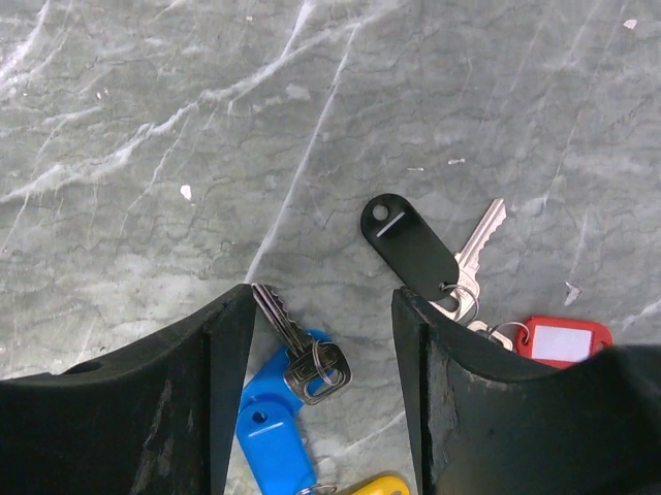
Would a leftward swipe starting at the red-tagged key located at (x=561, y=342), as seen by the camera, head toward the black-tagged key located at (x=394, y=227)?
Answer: yes
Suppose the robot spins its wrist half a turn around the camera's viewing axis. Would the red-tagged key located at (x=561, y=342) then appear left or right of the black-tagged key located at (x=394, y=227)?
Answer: left
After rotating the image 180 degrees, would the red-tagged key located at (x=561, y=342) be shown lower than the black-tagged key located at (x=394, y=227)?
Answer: no
